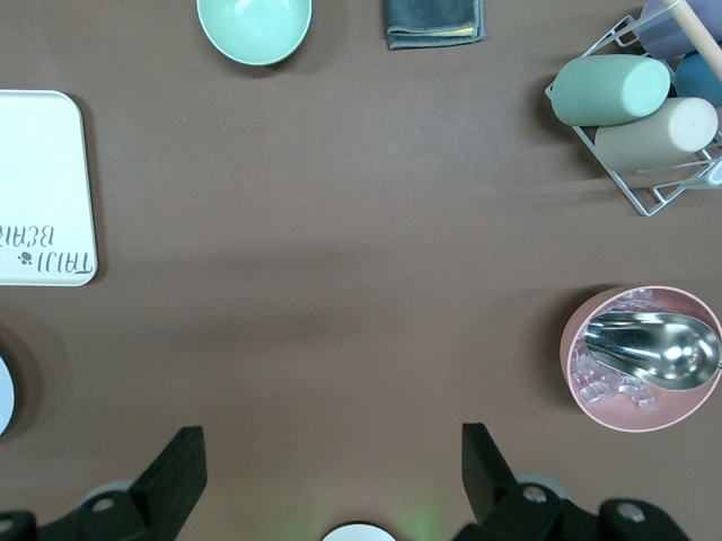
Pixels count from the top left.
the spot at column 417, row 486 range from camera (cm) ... 69.0
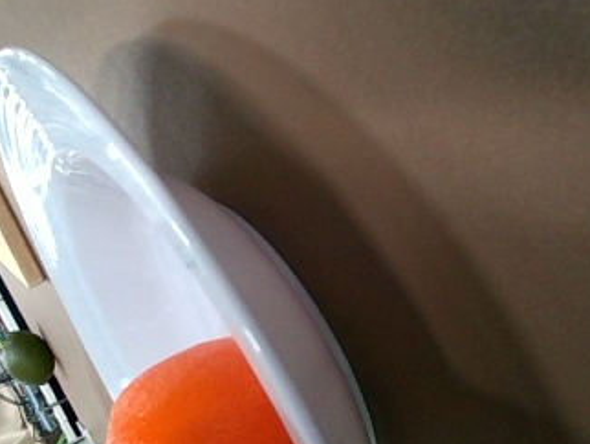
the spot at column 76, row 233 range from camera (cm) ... 25.6
